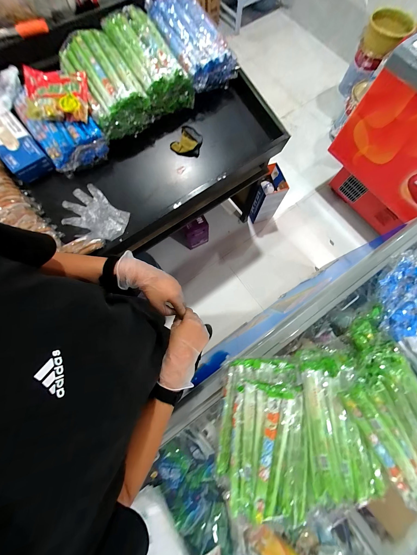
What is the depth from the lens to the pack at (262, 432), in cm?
49.3
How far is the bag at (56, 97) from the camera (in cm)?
66.8
